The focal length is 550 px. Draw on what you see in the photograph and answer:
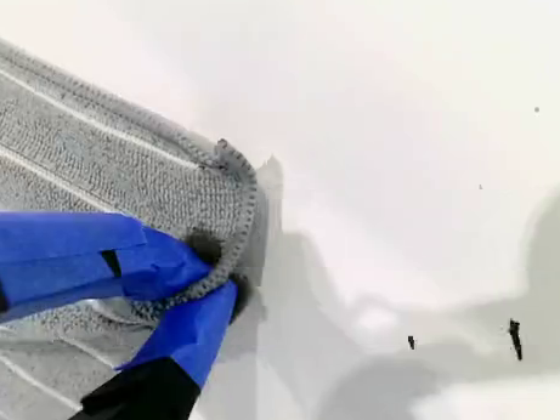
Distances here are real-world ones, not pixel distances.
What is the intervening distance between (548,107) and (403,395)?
74 mm

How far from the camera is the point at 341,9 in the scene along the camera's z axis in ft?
0.351

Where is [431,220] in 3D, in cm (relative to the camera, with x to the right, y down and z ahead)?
(3.2, 0.2, 11.5)

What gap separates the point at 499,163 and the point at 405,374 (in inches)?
2.21

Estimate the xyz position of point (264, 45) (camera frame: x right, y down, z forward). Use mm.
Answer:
(-3, -34, 116)

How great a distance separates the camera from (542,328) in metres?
0.115

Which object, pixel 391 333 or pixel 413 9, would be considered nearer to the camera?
pixel 413 9

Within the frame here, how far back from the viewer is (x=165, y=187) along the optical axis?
146 mm

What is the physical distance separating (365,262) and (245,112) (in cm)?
4.3

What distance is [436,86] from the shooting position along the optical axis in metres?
0.105

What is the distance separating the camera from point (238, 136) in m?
0.126

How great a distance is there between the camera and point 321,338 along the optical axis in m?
0.138

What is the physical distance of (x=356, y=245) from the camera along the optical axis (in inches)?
4.88

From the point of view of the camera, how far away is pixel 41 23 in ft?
0.446

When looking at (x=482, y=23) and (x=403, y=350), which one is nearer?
(x=482, y=23)

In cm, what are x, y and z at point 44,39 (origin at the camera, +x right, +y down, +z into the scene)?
(-5.8, -4.2, 13.7)

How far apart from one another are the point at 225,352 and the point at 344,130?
0.244ft

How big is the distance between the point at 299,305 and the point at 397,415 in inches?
1.46

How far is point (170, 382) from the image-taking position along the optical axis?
4.08 inches

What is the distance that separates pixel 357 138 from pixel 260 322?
58mm

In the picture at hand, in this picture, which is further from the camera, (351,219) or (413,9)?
(351,219)
